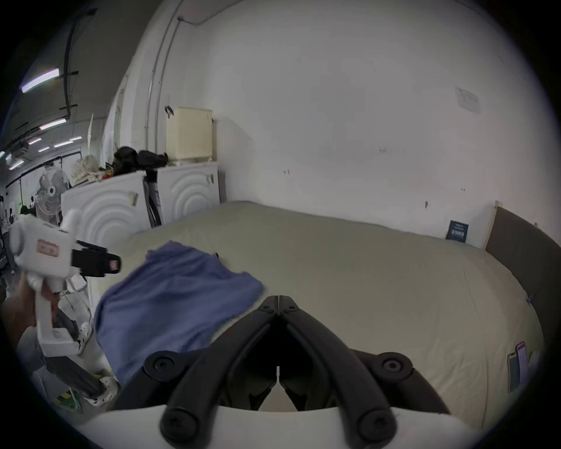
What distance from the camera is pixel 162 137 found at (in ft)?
4.426

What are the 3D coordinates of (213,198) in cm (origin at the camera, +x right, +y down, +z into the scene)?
(-56.4, -22.3, 130.3)

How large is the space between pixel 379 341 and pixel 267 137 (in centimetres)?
129.3

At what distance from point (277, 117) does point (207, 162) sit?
2.103 feet

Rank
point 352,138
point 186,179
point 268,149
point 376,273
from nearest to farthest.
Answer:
point 376,273
point 352,138
point 186,179
point 268,149

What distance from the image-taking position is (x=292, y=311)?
87mm

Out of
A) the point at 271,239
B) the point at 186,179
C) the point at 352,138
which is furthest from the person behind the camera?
the point at 186,179

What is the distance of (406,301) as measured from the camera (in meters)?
0.339

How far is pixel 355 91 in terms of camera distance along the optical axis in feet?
2.450

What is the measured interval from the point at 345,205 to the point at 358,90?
76.8 centimetres

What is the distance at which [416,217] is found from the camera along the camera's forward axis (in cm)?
81.6

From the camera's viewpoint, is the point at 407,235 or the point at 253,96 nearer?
the point at 407,235

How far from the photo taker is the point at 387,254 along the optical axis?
0.580 metres

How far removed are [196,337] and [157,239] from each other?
579mm

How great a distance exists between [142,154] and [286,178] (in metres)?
1.031

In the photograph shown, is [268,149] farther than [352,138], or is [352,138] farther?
[268,149]

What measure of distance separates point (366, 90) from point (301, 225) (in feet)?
3.114

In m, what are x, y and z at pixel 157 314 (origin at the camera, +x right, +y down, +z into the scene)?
(-0.303, 0.220, 0.294)

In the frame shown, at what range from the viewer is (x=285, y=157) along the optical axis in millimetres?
1117

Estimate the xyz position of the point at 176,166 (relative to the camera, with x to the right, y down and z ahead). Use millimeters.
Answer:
(-703, -393, 933)

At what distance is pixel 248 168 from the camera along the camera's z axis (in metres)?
1.293

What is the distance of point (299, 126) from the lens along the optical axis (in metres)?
0.996

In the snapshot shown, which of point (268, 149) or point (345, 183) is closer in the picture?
point (345, 183)
